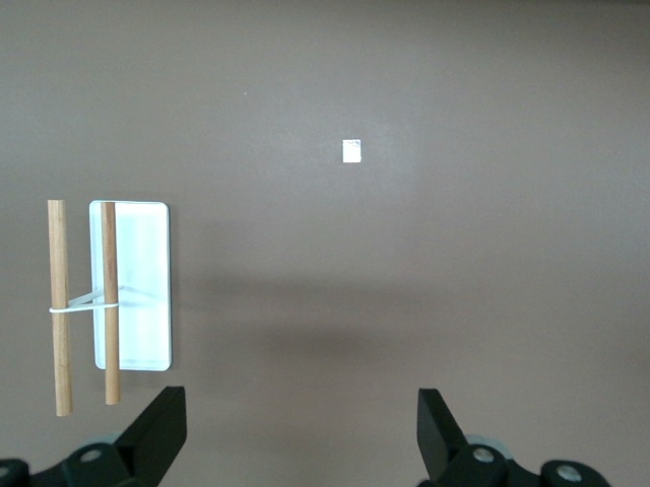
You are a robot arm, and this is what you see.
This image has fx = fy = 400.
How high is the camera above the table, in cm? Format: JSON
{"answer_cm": 54.6}
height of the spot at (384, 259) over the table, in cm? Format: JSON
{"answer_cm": 0.0}
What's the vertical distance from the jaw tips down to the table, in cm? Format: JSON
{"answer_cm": 38.9}
